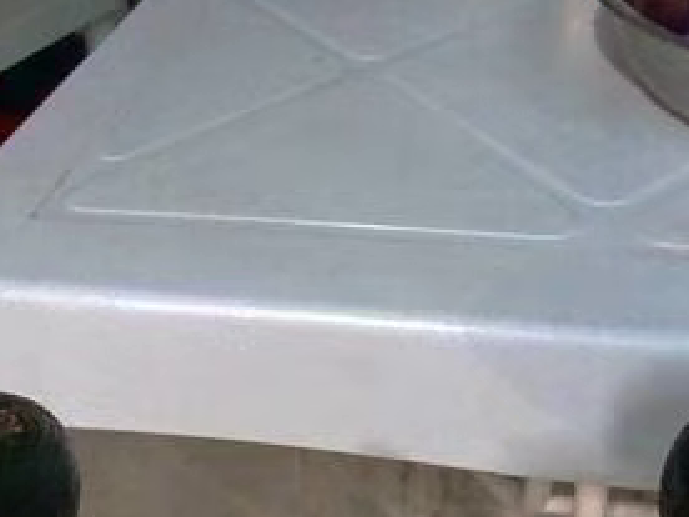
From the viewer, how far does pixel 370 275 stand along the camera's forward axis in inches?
8.77

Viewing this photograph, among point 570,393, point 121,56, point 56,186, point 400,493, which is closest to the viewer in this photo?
point 570,393

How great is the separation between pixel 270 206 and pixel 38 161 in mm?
72

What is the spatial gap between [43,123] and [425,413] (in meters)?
0.157

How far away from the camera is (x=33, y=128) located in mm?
300

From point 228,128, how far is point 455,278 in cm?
10.1

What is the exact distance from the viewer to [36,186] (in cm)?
26.8

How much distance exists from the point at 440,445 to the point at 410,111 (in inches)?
4.54

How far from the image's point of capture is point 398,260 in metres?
0.228

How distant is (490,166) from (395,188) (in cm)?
2.7

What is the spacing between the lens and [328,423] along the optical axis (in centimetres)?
22.0

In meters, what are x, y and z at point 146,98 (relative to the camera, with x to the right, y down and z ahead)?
(-0.061, -0.048, 0.315)

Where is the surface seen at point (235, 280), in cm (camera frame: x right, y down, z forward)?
(-2.4, 0.5, 22.4)

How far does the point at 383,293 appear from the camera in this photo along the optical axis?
0.216m

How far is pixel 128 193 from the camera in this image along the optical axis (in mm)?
262

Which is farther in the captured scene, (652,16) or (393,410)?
(652,16)

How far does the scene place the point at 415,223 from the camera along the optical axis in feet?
0.796

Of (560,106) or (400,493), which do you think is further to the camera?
(400,493)

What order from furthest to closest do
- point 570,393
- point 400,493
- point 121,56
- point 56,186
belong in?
point 400,493 → point 121,56 → point 56,186 → point 570,393

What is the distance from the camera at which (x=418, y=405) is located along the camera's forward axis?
214 millimetres

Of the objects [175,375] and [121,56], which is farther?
[121,56]

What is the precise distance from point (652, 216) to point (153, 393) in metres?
0.122

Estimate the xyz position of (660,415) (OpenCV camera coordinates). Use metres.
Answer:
(0.063, 0.032, 0.203)
